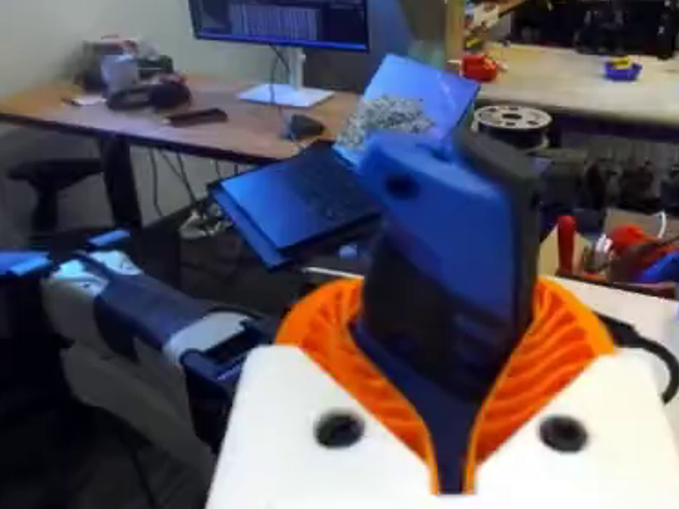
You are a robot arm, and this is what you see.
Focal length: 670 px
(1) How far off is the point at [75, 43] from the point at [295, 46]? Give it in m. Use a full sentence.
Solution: Going straight from the point at [295, 46] to the point at [75, 43] covers 0.945 m.
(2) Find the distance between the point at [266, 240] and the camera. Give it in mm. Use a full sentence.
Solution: Measured from the camera, the point at [266, 240] is 1034 mm away.
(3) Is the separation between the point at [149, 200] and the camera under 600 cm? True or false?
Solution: true
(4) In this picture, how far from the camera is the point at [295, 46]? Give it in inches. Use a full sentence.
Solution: The camera sees the point at [295, 46] at a depth of 76.1 in.
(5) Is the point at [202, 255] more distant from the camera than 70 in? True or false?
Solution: true
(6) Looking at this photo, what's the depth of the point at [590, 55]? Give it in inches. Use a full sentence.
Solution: Looking through the camera, the point at [590, 55] is about 97.6 in away.
